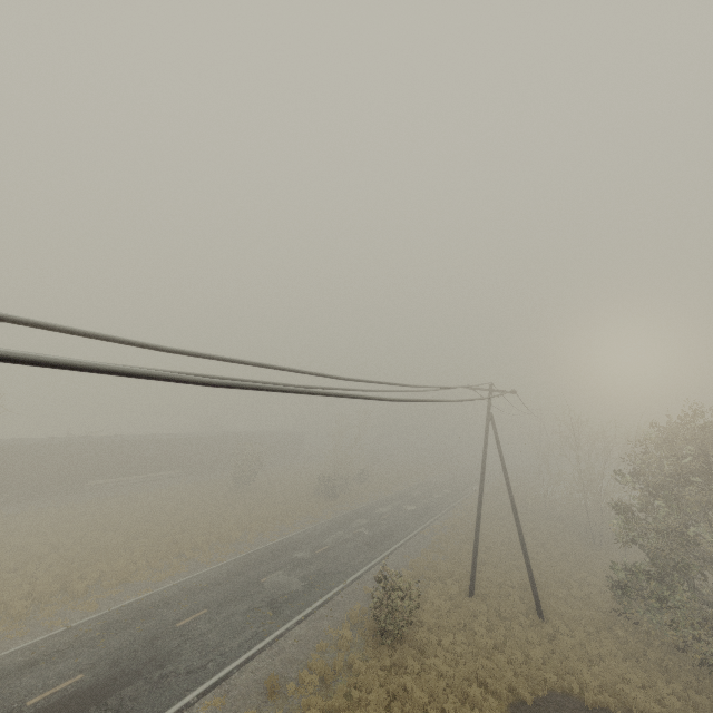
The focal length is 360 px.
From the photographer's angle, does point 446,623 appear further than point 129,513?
No

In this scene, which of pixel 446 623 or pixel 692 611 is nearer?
pixel 692 611

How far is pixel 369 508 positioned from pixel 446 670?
72.7 feet

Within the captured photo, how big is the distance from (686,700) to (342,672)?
13.5 m

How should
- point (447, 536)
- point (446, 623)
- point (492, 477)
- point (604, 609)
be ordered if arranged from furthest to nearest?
point (492, 477), point (447, 536), point (604, 609), point (446, 623)

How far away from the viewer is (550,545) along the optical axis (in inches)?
1141

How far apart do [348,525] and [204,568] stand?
12386 mm

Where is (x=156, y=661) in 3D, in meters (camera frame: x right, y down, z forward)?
(-7.55, 11.50, 13.45)

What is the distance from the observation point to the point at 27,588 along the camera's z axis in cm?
1778

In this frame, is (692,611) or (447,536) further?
(447,536)

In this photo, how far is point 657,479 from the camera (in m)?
18.1

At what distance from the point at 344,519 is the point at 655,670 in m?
21.7

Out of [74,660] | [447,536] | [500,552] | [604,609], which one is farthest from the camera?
[447,536]

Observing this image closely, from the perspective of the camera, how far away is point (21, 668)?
1266 cm

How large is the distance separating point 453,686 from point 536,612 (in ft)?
25.8

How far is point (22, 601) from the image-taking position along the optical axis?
630 inches

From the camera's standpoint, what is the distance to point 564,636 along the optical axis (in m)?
16.5

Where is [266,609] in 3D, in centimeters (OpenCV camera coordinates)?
(-436, 1231, 1731)

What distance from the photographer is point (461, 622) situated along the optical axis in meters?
17.9

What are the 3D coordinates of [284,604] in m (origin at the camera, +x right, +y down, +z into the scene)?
(-3.61, 12.46, 17.92)

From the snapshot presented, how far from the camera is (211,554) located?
23.4m
